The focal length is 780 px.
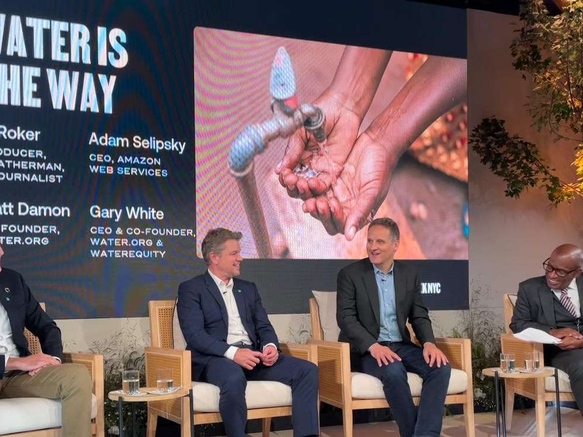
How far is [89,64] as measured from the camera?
4.84 metres

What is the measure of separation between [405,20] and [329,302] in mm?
2440

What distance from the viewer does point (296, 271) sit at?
5.45m

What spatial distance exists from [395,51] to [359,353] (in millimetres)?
2534

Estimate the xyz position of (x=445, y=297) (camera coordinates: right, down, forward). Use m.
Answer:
(1.16, 0.60, 5.97)

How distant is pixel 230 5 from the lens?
212 inches

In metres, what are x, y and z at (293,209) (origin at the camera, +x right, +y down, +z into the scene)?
(0.02, -0.06, 5.46)

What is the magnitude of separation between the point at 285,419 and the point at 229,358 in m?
1.44

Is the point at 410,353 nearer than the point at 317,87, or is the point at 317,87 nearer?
the point at 410,353

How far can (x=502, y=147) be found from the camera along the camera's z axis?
6723 millimetres

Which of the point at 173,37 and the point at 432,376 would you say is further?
the point at 173,37

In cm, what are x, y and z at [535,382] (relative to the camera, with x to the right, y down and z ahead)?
(137, 92, 445)

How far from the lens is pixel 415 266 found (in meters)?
5.85

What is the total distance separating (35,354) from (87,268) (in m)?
1.21

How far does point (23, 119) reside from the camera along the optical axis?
4626 millimetres

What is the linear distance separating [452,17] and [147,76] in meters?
2.60

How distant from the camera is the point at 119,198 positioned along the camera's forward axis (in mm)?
4874

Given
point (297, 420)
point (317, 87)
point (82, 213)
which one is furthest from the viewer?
point (317, 87)

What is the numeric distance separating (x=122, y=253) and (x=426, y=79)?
8.89ft

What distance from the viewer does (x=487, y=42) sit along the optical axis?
678 cm

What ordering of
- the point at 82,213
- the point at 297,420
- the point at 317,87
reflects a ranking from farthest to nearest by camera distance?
1. the point at 317,87
2. the point at 82,213
3. the point at 297,420

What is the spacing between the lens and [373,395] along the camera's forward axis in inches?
166

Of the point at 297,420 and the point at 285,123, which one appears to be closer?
the point at 297,420
